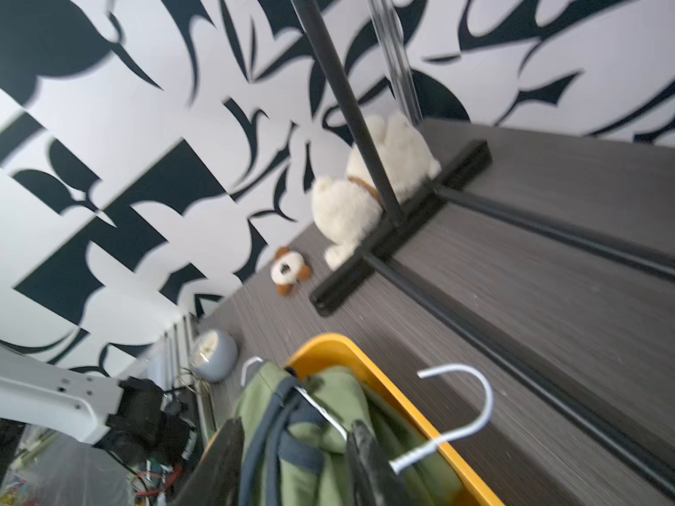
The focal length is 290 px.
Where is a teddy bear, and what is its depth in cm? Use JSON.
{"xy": [290, 270], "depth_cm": 58.2}
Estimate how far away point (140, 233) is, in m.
0.620
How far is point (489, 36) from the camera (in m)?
0.478
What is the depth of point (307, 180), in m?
0.718
